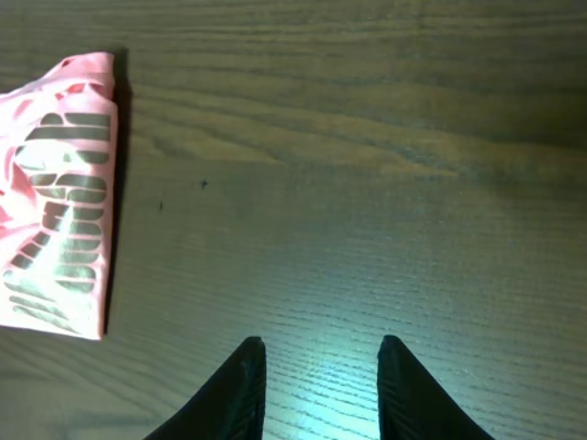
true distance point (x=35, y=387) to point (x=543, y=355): 36.4 cm
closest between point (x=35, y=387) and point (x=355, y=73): point (x=355, y=73)
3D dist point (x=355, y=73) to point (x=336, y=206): 8.0 cm
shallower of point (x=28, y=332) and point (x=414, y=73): point (x=414, y=73)
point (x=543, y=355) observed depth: 19.3 cm
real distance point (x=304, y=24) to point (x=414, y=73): 7.9 cm
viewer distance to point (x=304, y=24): 25.7 cm
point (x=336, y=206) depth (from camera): 24.2 cm
